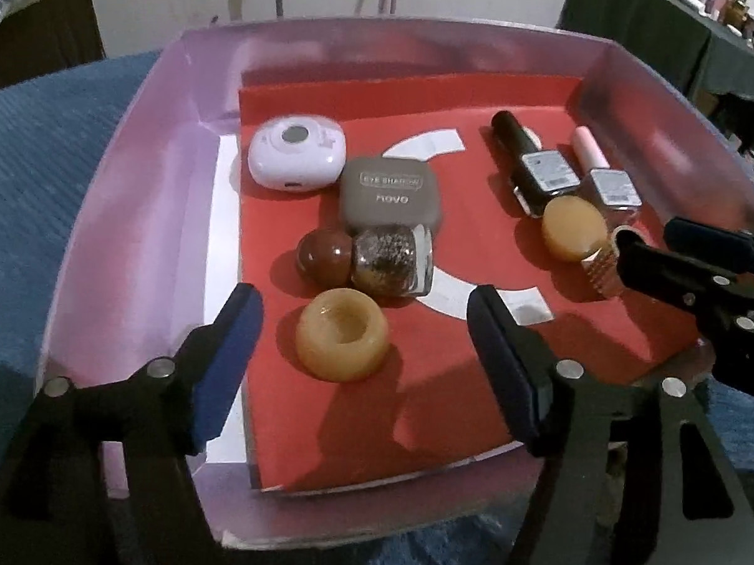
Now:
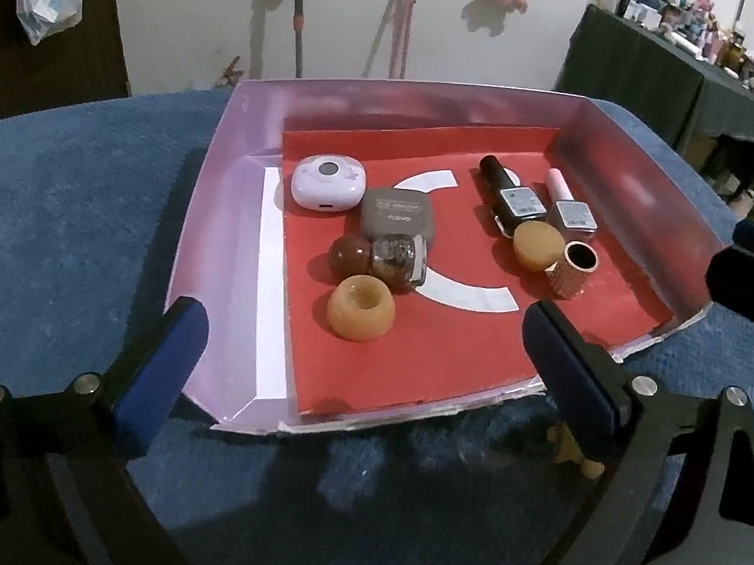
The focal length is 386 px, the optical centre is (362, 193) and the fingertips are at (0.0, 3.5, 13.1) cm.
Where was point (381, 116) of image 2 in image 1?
[366, 65]
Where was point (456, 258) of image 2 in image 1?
[469, 250]
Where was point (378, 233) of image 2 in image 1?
[363, 223]
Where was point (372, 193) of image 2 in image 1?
[355, 164]
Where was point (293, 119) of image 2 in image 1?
[253, 72]
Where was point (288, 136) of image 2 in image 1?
[247, 94]
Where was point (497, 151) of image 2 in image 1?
[512, 105]
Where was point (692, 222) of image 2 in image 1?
[737, 190]
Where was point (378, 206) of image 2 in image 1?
[364, 183]
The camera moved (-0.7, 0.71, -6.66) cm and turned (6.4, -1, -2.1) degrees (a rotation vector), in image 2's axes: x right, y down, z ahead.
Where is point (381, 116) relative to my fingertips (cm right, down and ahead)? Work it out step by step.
Match in image 1: (366, 65)
Lens distortion: small
Corrected for the turn = (366, 65) rotated by (-6.4, 1, 2.1) degrees = (376, 112)
Disparity in x = 376 - 381 = -5 px, too small to triangulate
Depth ≈ 30.4 cm
Right of the camera = (x - centre x) × depth / focal length = (381 - 362) × 30.4 / 386 = 1.5 cm
Down from the camera = (y - centre y) × depth / focal length = (116 - 193) × 30.4 / 386 = -6.1 cm
Offset = (right, down, depth) - fingertips = (1.5, -6.1, 30.4) - (0.0, 3.5, 13.1) = (1.5, -9.6, 17.3) cm
Between the fingers? no
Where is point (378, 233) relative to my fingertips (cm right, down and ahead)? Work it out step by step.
Match in image 1: (363, 223)
Lens distortion: small
Corrected for the turn = (363, 223) rotated by (-6.4, 1, 2.1) degrees = (368, 267)
Disparity in y = 267 - 233 = 34 px
Pixels from centre = 267 - 193 = 74 px
Depth = (focal length × move down - pixels from centre × move ahead) / disparity = (386 × 0.71 - 74 × (-6.66)) / 34 = (274.06 - (-492.84)) / 34 = 766.9 / 34 = 22.6 cm
Right of the camera = (x - centre x) × depth / focal length = (378 - 362) × 22.6 / 386 = 0.9 cm
Down from the camera = (y - centre y) × depth / focal length = (233 - 193) × 22.6 / 386 = 2.3 cm
Offset = (right, down, depth) - fingertips = (0.9, 2.3, 22.6) - (0.0, 3.5, 13.1) = (0.9, -1.2, 9.5) cm
Between the fingers? no
